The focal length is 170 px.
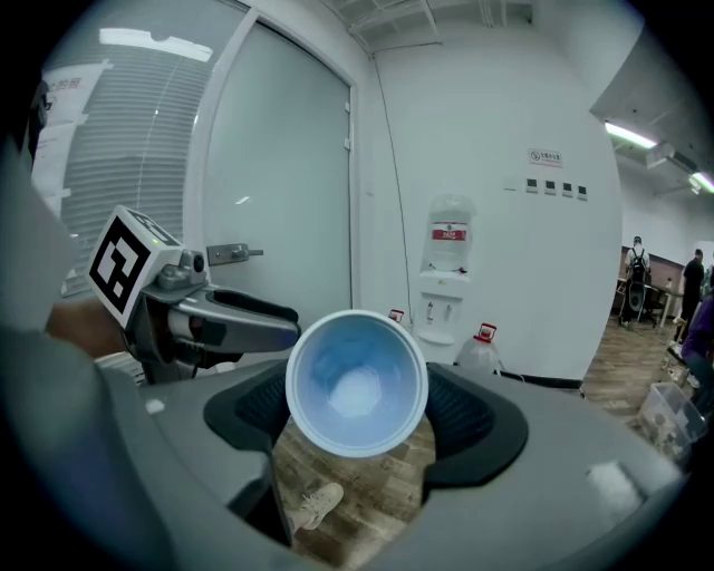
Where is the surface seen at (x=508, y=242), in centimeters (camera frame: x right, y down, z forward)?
(95.1, -25.8, 85.3)

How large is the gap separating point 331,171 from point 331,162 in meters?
0.061

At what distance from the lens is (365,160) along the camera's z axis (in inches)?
44.30

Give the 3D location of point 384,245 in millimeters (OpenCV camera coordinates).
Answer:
(203, -296, 1319)

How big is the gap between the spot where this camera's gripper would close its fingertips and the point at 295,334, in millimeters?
59

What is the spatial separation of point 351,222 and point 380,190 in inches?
15.72

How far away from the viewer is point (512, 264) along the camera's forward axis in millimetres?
861

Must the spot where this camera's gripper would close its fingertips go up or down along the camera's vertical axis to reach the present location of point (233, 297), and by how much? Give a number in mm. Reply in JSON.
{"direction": "up", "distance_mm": 37}

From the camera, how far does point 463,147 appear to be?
85.3 centimetres

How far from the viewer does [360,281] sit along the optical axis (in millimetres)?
1269

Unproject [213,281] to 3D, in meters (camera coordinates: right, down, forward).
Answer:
(-0.541, -0.005, 0.514)

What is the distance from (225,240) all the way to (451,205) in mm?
1070

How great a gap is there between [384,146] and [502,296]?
1420 mm

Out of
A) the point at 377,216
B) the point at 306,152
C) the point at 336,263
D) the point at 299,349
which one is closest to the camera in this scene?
the point at 299,349

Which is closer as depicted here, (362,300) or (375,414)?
(375,414)

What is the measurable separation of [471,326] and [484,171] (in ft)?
3.518

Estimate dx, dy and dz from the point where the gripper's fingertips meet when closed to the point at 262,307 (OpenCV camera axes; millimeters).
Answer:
(-100, -26, 66)

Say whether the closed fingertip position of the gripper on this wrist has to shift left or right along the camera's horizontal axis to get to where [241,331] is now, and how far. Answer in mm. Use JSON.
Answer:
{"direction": "left", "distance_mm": 79}

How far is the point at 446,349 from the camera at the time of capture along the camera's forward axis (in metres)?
0.955

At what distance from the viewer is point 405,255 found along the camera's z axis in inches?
49.06

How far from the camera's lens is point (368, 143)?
1.124 meters

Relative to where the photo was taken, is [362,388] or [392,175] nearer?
[362,388]

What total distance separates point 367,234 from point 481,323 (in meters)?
1.070

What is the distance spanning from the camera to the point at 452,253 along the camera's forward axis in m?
0.871

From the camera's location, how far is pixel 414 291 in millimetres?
1263

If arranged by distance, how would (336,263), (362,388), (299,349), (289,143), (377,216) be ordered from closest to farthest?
1. (299,349)
2. (362,388)
3. (289,143)
4. (336,263)
5. (377,216)
